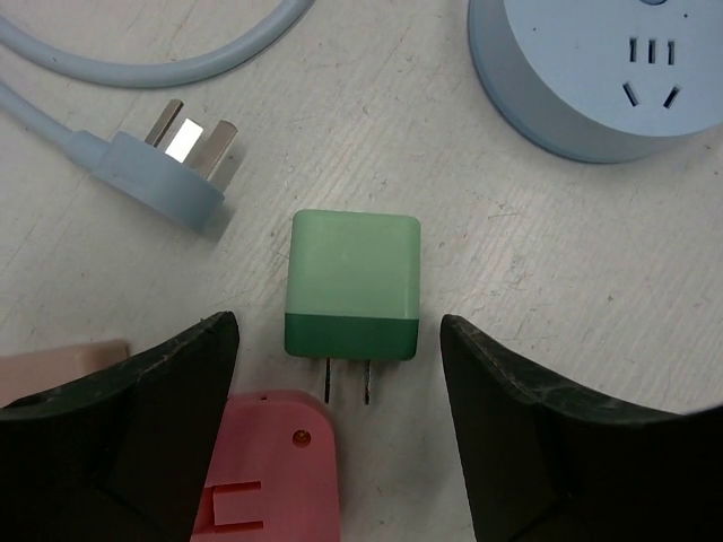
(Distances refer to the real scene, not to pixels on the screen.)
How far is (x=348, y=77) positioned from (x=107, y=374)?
12.6 cm

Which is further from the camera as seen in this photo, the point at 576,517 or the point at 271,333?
the point at 271,333

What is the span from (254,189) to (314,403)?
0.254 feet

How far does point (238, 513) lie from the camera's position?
13.9 centimetres

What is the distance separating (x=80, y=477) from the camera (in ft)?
0.220

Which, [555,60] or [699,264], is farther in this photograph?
[699,264]

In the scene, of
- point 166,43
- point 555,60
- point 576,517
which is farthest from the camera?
point 166,43

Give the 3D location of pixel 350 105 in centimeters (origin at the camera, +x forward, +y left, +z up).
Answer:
(16.1, 0.1, 6.2)

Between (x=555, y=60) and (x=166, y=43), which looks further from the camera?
(x=166, y=43)

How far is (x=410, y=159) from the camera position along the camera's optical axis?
0.162 metres

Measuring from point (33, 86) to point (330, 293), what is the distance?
0.421 ft

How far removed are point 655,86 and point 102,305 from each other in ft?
0.646

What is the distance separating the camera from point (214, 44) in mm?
158

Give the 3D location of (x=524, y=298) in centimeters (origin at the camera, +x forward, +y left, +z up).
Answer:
(16.4, -6.3, -0.9)

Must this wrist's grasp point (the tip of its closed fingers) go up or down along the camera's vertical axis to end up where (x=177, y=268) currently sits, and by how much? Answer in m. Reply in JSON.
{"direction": "up", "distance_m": 0.019}

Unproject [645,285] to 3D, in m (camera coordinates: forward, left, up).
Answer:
(0.167, -0.111, -0.004)

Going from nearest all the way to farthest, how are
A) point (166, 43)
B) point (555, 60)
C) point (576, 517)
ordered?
point (576, 517), point (555, 60), point (166, 43)

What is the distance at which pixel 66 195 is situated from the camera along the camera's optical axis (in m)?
0.153

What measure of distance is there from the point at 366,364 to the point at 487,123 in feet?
0.325

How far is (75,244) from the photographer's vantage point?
15.3 centimetres

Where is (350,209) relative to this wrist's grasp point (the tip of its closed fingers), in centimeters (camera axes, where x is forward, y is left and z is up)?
(1.1, -0.5, 4.0)

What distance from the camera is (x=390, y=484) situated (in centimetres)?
15.9

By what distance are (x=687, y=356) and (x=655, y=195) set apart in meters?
0.062

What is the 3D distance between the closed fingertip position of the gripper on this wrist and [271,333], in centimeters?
2.5

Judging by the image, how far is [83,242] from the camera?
0.504 ft

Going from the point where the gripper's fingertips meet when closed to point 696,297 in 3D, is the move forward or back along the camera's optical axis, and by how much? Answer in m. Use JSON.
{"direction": "forward", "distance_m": 0.019}

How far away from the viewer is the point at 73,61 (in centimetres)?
15.0
